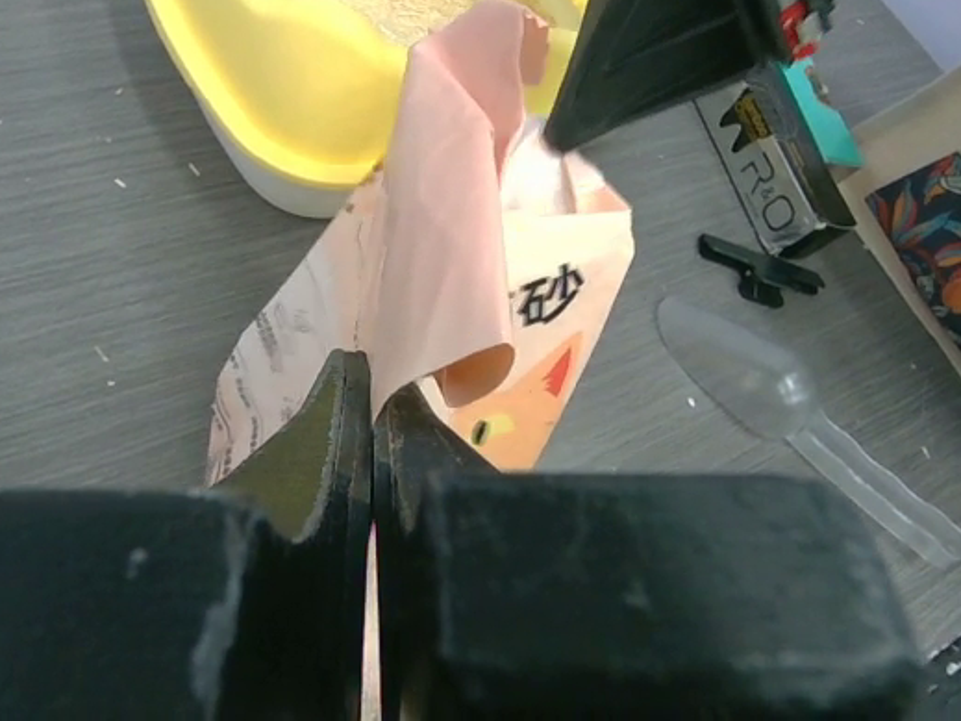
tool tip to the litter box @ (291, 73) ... 24 centimeters
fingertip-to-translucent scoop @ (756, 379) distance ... 39 centimeters
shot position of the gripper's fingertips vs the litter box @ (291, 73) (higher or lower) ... lower
